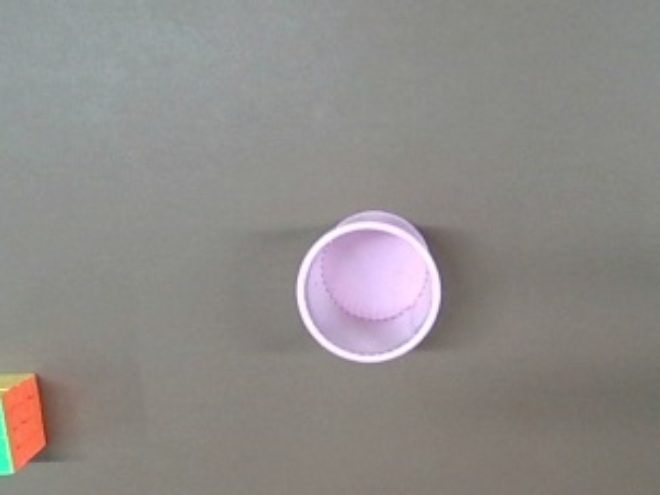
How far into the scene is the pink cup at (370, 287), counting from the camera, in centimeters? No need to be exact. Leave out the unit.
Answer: 61
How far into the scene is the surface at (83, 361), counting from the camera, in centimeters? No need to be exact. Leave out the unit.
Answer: 65
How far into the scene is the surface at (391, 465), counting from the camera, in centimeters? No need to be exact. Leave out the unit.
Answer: 64
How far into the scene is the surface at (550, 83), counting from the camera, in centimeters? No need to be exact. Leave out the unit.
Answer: 59
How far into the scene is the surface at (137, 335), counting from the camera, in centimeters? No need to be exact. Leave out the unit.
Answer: 65
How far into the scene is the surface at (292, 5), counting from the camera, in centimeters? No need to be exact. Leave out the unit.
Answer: 60
